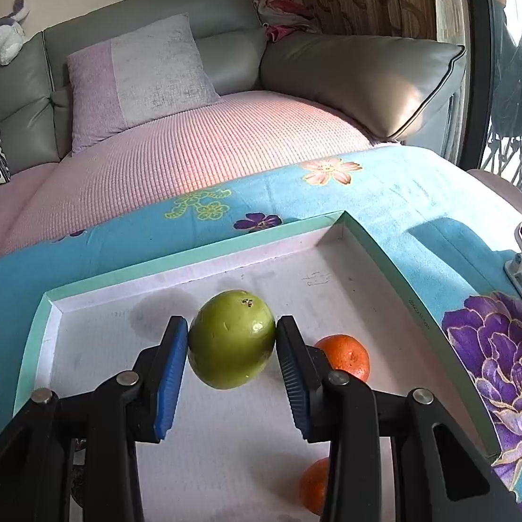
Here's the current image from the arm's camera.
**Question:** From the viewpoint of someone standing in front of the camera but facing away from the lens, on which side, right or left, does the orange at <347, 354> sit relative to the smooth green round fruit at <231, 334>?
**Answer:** right

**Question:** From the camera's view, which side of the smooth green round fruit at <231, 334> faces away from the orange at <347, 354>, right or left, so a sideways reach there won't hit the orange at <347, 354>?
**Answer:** left

